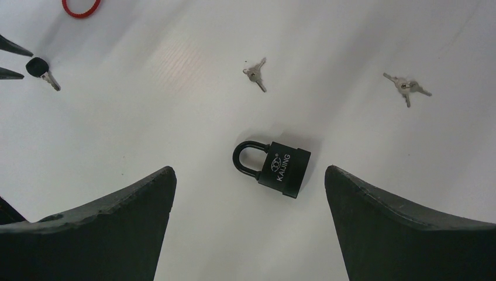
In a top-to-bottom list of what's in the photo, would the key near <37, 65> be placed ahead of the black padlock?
Yes.
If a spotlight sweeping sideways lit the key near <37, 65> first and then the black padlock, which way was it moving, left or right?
Right.
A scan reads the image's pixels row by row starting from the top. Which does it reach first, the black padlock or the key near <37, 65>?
The key.
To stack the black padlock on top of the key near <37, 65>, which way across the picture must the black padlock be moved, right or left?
Left.
